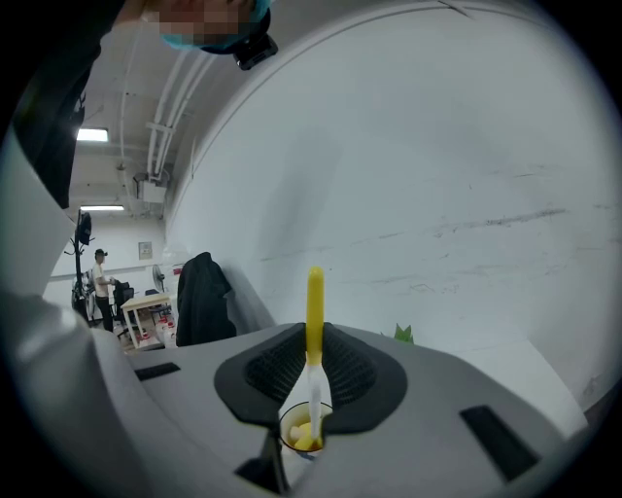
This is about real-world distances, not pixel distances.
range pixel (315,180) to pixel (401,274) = 372 mm
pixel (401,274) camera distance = 328 mm
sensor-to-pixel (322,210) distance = 438 mm
